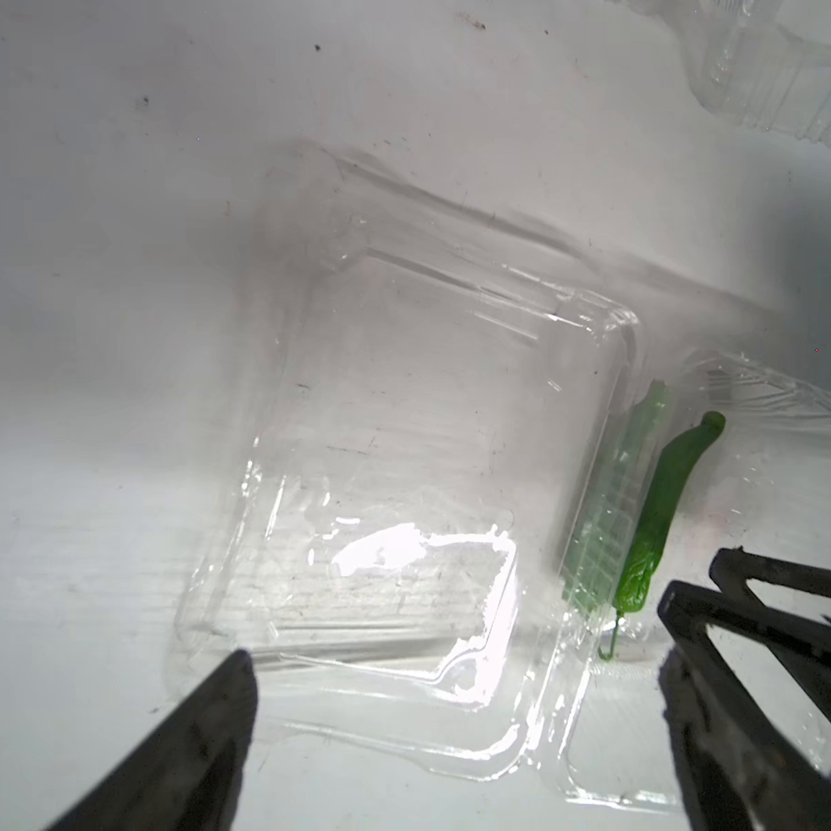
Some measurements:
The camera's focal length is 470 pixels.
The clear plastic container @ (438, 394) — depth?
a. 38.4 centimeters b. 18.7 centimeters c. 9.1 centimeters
b
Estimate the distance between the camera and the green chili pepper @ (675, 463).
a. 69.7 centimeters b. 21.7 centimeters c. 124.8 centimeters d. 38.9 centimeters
b
